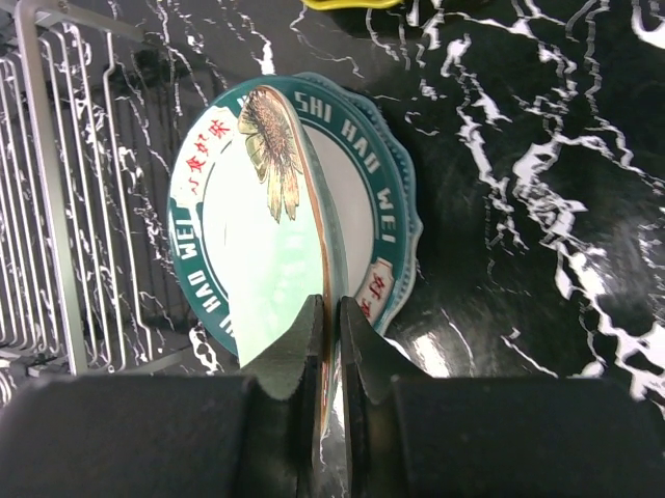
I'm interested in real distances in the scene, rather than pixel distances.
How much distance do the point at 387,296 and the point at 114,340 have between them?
35.1 cm

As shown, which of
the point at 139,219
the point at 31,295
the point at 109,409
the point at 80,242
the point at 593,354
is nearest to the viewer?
the point at 109,409

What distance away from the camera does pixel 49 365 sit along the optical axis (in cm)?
37.2

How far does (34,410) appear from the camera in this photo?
0.032 meters

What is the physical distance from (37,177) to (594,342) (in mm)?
578

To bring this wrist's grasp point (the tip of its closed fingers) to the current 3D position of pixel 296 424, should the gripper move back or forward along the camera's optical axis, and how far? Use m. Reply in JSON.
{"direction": "back", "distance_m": 0.084}

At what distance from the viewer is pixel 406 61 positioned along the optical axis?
0.808ft

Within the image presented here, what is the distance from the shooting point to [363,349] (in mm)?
94

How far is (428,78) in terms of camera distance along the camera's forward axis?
241mm

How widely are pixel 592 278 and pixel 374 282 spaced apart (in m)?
0.117

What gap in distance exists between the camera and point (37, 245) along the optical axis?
50.0cm

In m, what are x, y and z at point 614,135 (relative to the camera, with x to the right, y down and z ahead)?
(0.139, -0.059, 0.201)

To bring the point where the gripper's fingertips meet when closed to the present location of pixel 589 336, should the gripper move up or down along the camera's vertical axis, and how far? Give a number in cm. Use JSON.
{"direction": "down", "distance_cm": 2.6}

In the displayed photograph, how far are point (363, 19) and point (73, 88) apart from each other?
0.334m

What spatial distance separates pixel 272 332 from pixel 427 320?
0.127 m

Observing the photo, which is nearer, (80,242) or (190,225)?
(190,225)

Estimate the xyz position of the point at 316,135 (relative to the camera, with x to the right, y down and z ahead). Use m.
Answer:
(-0.012, -0.072, 0.248)

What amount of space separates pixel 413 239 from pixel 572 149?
0.309 feet

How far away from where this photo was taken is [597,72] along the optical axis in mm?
201

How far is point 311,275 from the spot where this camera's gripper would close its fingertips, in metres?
0.014

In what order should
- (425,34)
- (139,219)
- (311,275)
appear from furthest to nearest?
(139,219), (425,34), (311,275)

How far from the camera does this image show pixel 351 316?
120mm

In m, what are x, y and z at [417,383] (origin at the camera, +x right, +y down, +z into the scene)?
(0.008, 0.012, 0.038)

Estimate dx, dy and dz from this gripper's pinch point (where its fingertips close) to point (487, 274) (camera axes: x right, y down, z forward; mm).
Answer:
(91, -7, 91)

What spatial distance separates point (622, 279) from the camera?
20.7 centimetres

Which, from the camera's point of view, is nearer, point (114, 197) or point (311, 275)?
point (311, 275)
